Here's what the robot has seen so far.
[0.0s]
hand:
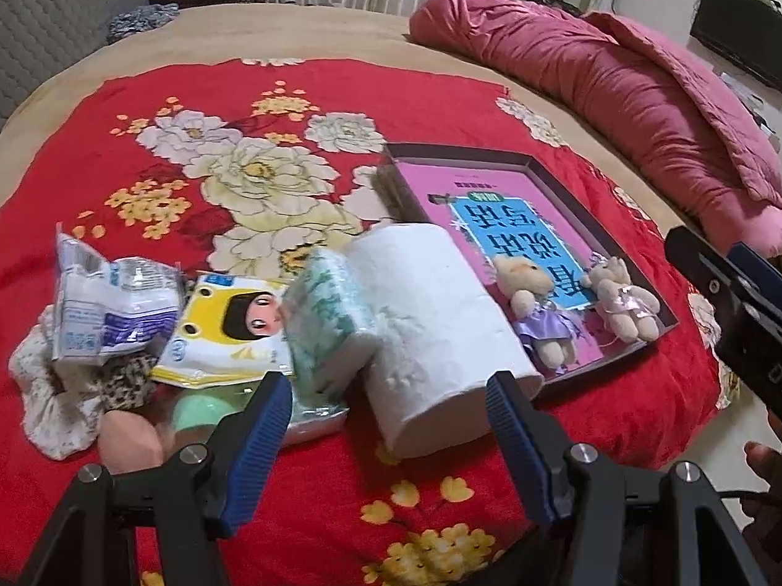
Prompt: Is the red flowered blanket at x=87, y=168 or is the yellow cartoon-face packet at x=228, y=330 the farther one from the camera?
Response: red flowered blanket

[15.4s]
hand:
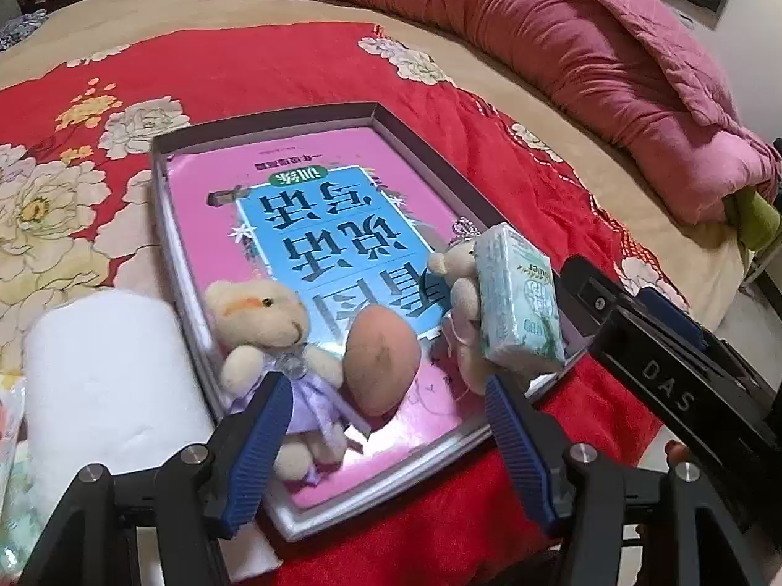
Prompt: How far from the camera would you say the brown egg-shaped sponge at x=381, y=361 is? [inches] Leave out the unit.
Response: 6.8

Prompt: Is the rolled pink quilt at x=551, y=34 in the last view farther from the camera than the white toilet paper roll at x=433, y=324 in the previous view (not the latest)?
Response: yep

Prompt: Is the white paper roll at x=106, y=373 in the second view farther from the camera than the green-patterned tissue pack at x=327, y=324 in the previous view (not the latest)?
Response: nope

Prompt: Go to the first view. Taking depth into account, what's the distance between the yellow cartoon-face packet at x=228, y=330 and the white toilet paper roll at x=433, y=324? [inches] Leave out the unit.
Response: 4.6

